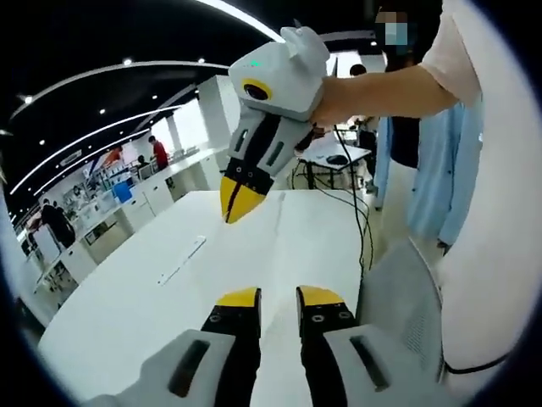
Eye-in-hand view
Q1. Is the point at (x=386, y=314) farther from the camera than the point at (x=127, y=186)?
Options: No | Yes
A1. No

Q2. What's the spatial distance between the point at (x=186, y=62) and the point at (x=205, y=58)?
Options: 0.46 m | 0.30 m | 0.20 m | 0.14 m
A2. 0.46 m

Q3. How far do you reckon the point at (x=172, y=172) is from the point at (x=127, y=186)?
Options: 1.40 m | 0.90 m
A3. 0.90 m

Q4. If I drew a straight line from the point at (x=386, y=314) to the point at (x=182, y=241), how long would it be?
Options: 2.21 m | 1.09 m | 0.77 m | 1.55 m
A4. 0.77 m

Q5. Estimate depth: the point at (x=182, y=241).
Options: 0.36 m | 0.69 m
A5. 0.69 m

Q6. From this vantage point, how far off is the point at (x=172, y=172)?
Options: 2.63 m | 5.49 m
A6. 2.63 m

